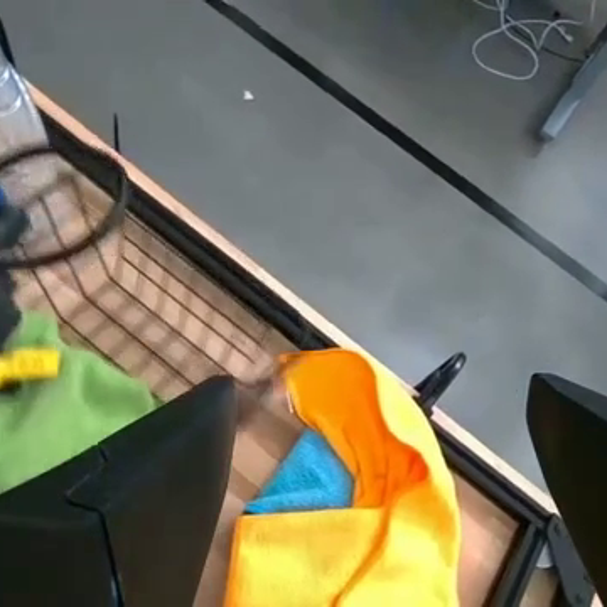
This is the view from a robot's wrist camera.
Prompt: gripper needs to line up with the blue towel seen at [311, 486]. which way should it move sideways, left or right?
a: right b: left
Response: b: left

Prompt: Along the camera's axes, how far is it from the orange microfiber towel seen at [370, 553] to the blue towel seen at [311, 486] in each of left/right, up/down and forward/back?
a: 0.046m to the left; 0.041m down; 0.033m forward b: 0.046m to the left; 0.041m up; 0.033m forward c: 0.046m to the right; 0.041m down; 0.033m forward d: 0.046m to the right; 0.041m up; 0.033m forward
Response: b: 0.046m to the left; 0.041m up; 0.033m forward

